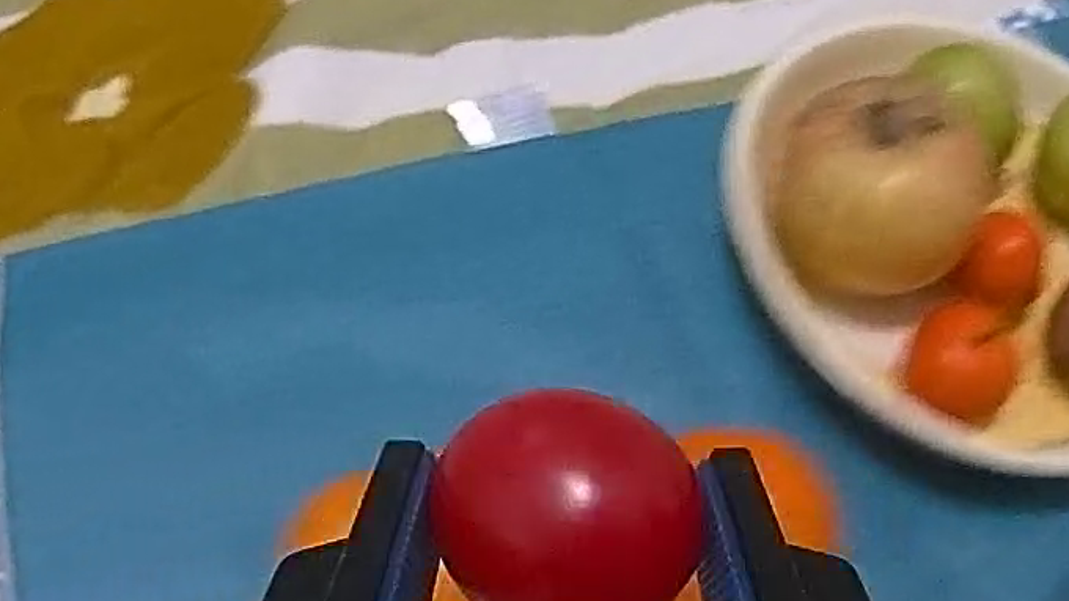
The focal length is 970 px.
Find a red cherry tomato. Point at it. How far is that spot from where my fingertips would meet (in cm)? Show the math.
Where the fingertips would meet: at (567, 478), depth ≈ 13.1 cm
Red cherry tomato: at (562, 508), depth ≈ 10.3 cm
Forward = object depth - fingertip depth = 10.3 - 13.1 = -2.8 cm
Right of the fingertips ≈ -0.1 cm
Down from the fingertips ≈ -0.4 cm
Distance = √(forward² + right² + down²) = √((-2.8)² + (-0.1)² + (-0.4)²) = 2.8 cm
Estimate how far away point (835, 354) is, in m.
0.275
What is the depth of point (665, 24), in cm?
69.9
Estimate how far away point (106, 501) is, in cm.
26.4
